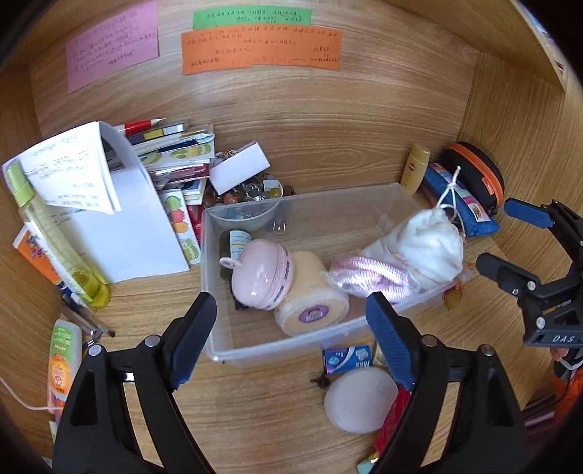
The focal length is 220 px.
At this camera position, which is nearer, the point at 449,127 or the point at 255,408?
the point at 255,408

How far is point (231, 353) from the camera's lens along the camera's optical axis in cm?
13.4

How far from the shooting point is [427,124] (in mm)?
338

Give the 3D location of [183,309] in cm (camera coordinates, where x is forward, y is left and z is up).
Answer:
(22.6, 12.4, -8.4)

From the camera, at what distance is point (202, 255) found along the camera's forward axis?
191 millimetres

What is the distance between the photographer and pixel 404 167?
402mm

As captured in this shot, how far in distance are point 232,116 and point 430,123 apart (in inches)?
14.37

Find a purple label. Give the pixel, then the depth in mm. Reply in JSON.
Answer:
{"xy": [312, 311], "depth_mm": 188}

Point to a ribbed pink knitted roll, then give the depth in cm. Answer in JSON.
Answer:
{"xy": [368, 279], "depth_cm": 16.2}

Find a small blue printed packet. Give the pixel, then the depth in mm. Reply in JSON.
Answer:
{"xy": [347, 358], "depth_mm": 192}

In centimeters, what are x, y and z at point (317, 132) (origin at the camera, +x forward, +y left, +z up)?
(31.4, -3.9, 15.7)

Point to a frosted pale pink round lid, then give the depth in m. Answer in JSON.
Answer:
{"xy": [360, 399], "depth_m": 0.145}

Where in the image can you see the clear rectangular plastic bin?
[396, 204]

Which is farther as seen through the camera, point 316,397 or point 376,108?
point 376,108

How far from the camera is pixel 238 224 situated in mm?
257

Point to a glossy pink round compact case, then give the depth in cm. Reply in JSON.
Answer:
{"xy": [261, 274], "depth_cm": 17.3}

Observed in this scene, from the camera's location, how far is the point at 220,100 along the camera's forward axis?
0.801ft

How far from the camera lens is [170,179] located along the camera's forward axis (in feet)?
0.64

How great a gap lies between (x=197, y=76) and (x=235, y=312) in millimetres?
289

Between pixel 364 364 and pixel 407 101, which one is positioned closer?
pixel 364 364

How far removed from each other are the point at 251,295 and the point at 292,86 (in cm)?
26.4

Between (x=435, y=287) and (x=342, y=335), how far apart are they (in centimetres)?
9.8

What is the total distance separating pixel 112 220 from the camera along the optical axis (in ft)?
0.59
